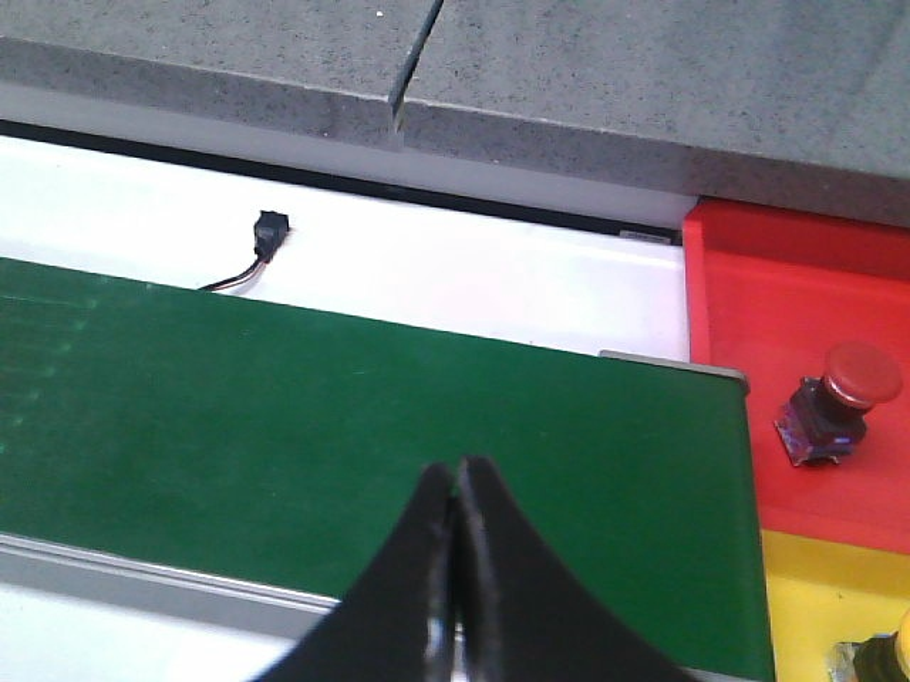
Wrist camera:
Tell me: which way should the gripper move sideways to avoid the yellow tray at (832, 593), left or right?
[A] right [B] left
[B] left
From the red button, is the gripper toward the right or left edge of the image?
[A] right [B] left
[B] left
